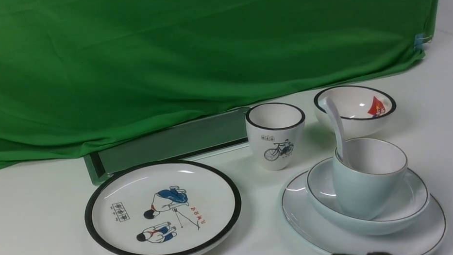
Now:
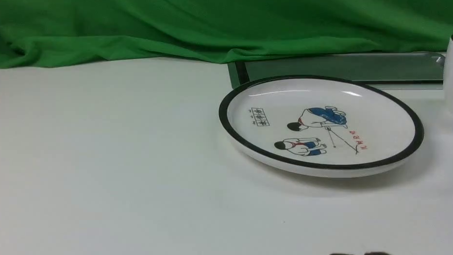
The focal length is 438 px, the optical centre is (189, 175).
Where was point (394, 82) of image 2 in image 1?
[218, 147]
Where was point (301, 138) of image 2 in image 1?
[156, 225]
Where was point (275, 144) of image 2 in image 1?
[137, 237]
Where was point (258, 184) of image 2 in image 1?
out of view
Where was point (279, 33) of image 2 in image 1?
[121, 119]
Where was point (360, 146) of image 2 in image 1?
[200, 221]
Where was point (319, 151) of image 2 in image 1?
[171, 234]
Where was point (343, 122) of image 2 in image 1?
[185, 199]
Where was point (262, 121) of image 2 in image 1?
[123, 215]
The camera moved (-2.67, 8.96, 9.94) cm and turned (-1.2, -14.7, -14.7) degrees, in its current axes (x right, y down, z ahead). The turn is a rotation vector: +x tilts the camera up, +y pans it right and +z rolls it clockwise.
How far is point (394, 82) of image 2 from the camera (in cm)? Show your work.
Match in image 1: (218, 147)
Lens distortion: small
With the camera's turn undone = (218, 147) rotated by (1.2, 14.7, 14.7) degrees = (342, 160)
Parallax in y = 160 - 82 = 78 px
Pixels from centre = 160 - 175 = -15 px
Depth = (focal length · move down - pixels from centre · move ahead) / parallax = (438 · 8.96 - (-15) · 9.94) / 78 = (3924.48 - (-149.1)) / 78 = 4073.58 / 78 = 52.2 cm
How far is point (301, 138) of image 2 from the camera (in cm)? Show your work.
Match in image 1: (156, 225)
Lens distortion: small
With the camera's turn undone = (156, 225) rotated by (1.2, 14.7, 14.7) degrees = (257, 221)
Parallax in y = 221 - 138 = 83 px
Pixels from centre = 221 - 175 = 46 px
Depth = (focal length · move down - pixels from centre · move ahead) / parallax = (438 · 8.96 - 46 · 9.94) / 83 = (3924.48 - 457.24) / 83 = 3467.24 / 83 = 41.8 cm
